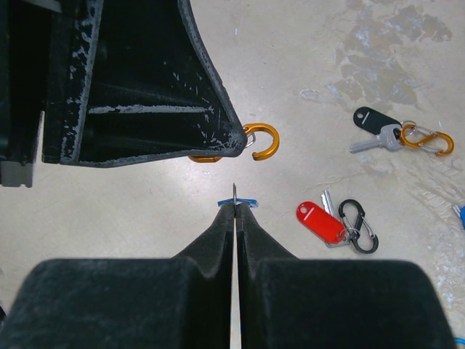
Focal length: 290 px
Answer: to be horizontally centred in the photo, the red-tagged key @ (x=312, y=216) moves left.
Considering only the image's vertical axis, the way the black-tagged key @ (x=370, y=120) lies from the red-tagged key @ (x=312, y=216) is up.
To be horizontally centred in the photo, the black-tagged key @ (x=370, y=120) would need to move left.
